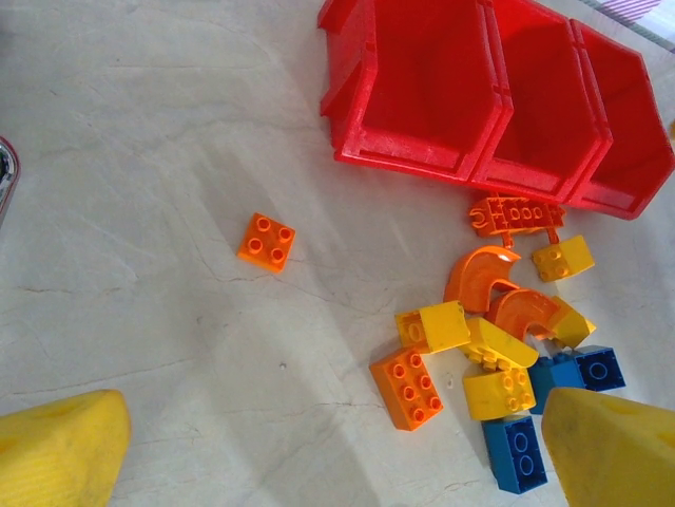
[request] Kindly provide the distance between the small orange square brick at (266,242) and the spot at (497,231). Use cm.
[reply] 20.6 cm.
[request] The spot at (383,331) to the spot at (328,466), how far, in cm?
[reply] 9.9 cm.
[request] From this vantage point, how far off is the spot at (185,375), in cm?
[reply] 24.1 cm.
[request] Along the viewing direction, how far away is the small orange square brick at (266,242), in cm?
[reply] 27.5 cm.
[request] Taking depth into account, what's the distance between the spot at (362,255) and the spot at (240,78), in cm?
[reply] 16.3 cm.
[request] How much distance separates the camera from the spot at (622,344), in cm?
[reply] 42.4 cm.
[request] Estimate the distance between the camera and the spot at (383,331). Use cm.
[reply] 30.7 cm.
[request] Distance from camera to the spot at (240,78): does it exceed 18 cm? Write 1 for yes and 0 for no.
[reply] 1
